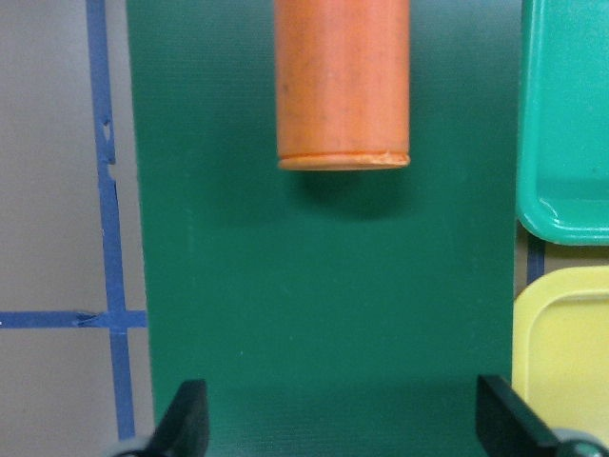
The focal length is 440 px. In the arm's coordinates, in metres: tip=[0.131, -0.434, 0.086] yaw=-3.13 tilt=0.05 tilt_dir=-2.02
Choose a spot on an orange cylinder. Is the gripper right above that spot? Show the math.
Orange cylinder: pixel (341, 49)
Where the gripper would land: (333, 364)
Offset right in the picture ~ 0.001 m
Offset up in the picture ~ 0.113 m
Picture right, in the arm's axes = (cos(yaw), sin(yaw)) = (cos(-3.13), sin(-3.13)) = (-1.000, -0.012)
Picture up, in the arm's axes = (-sin(yaw), cos(yaw)) = (0.012, -1.000)
Move = offset right * picture right + offset up * picture up = 0.001 * (-1.000, -0.012) + 0.113 * (0.012, -1.000) = (0.000, -0.113) m
Target = tip + move = (0.131, -0.434) + (0.000, -0.113) = (0.131, -0.547) m
Length of the move = sqrt(0.000**2 + (-0.113)**2) = 0.113 m
Lined up (within 0.02 m)? 0.113 >= 0.02, so no
